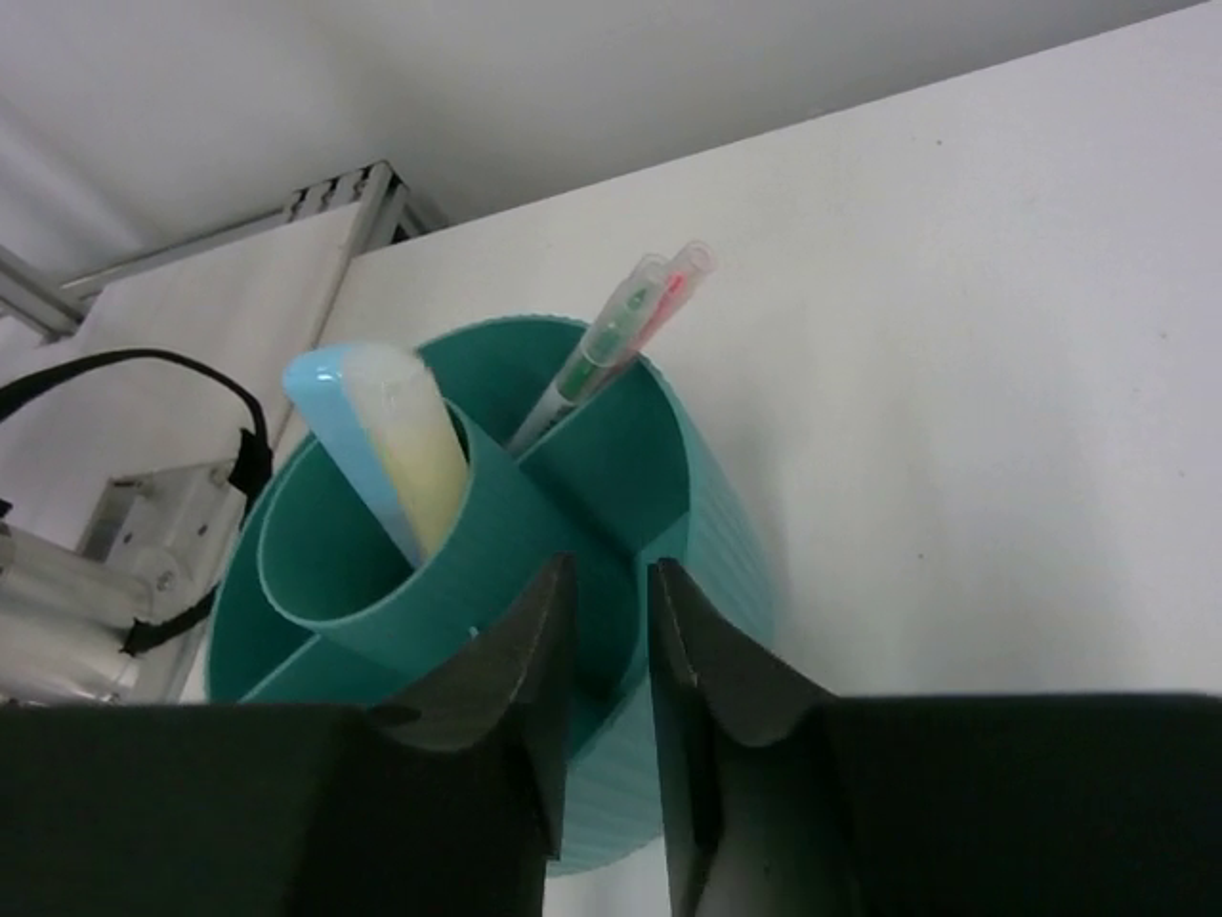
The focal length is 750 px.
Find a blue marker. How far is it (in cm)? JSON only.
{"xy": [329, 392], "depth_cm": 16.6}
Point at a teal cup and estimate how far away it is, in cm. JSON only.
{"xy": [695, 516], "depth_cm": 16.2}
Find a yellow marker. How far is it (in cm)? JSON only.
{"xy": [424, 457], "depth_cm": 17.4}
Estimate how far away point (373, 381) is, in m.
0.167
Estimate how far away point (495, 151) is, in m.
0.522
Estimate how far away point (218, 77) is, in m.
0.502
